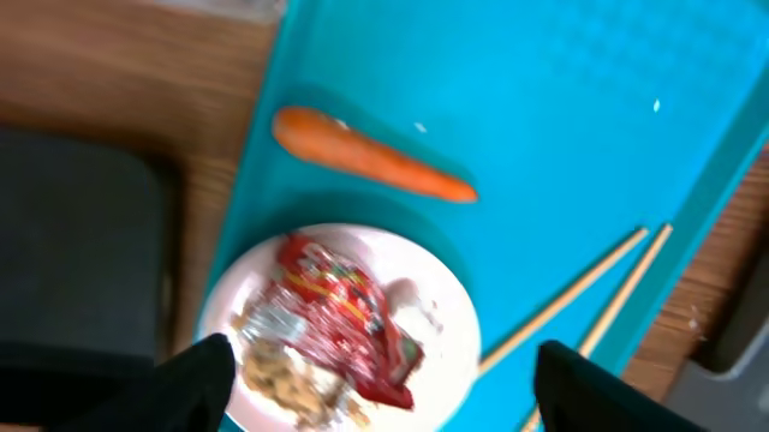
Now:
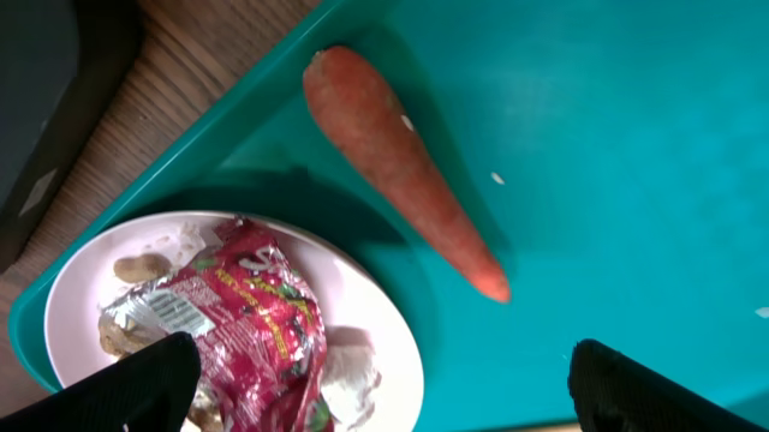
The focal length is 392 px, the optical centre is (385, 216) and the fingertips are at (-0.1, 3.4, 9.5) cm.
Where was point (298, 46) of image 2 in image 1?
[260, 121]
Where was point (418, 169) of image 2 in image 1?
[364, 146]
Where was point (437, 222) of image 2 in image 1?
[395, 170]
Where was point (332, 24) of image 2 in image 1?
[271, 99]
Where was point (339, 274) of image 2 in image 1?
[364, 242]
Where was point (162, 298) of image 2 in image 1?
[267, 314]
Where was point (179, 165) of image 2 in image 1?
[237, 224]
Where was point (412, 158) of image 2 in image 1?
[357, 141]
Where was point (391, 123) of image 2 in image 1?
[332, 128]
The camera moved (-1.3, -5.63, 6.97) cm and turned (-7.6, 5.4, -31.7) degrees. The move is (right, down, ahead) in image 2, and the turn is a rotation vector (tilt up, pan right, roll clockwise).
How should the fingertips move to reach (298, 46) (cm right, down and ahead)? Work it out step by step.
In image 1: (260, 121)
Lens distortion: small
Without the rotation = (260, 121) rotated by (7.6, -5.4, 31.7) degrees = (302, -5)
Parallax in y = -5 - 46 = -51 px
Pixels from centre = -5 - 216 = -221 px
Depth = (focal length * move down - pixels from centre * move ahead) / parallax = (392 * (-5.63) - (-221) * 6.97) / (-51) = (-2206.96 - (-1540.37)) / (-51) = -666.59 / (-51) = 13.1 cm
Right of the camera = (x - centre x) * depth / focal length = (298 - 385) * 13.1 / 392 = -2.9 cm
Down from the camera = (y - centre y) * depth / focal length = (46 - 216) * 13.1 / 392 = -5.7 cm
Offset = (right, down, depth) - fingertips = (-2.9, -5.7, 13.1) - (-0.1, 3.4, 9.5) = (-2.8, -9.1, 3.6) cm
Is that point where the fingertips would close? no
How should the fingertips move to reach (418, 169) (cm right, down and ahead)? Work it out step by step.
In image 1: (364, 146)
Lens distortion: small
Without the rotation = (364, 146) rotated by (7.6, -5.4, 31.7) degrees = (383, 82)
Parallax in y = 82 - 169 = -87 px
Pixels from centre = 82 - 216 = -134 px
Depth = (focal length * move down - pixels from centre * move ahead) / parallax = (392 * (-5.63) - (-134) * 6.97) / (-87) = (-2206.96 - (-933.98)) / (-87) = -1272.98 / (-87) = 14.6 cm
Right of the camera = (x - centre x) * depth / focal length = (418 - 385) * 14.6 / 392 = 1.2 cm
Down from the camera = (y - centre y) * depth / focal length = (169 - 216) * 14.6 / 392 = -1.8 cm
Offset = (right, down, depth) - fingertips = (1.2, -1.8, 14.6) - (-0.1, 3.4, 9.5) = (1.3, -5.2, 5.1) cm
Is that point where the fingertips would close? no
